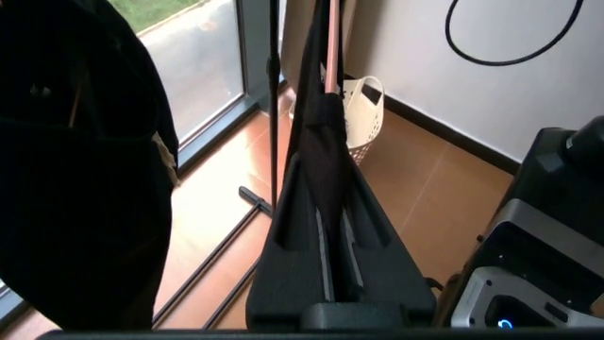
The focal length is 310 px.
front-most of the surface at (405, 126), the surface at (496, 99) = surface at (496, 99)
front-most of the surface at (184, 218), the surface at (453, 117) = surface at (184, 218)
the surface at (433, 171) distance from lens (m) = 1.5
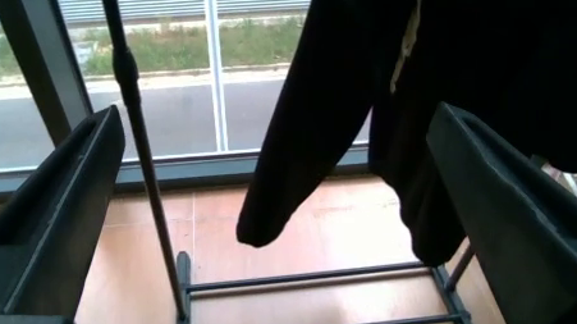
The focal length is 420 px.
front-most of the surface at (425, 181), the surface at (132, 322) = surface at (425, 181)
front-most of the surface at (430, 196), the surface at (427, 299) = surface at (430, 196)
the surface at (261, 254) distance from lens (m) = 1.3
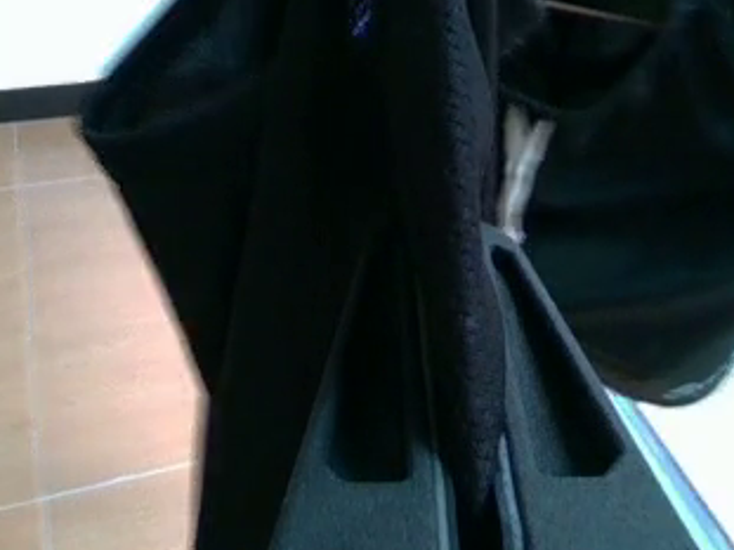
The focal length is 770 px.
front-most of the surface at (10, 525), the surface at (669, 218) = surface at (669, 218)
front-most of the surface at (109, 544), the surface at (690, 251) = surface at (690, 251)
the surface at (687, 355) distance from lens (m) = 0.6
